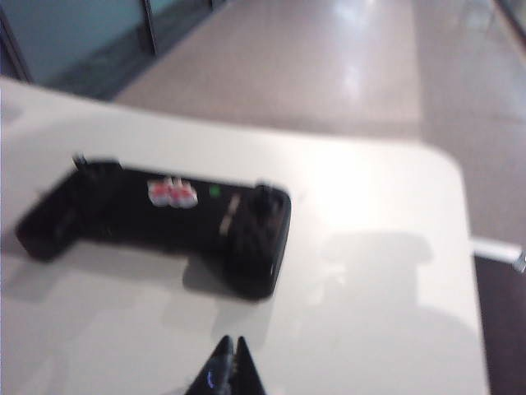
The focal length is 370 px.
Along the approach axis only, how far from the fingertips to the remote control near (164, 216)? Reply in plain English.
Measured along the approach axis, the fingertips are short of the remote control near (164, 216) by 204 mm.
Before grasping the remote control near (164, 216), should you move the gripper right?
no
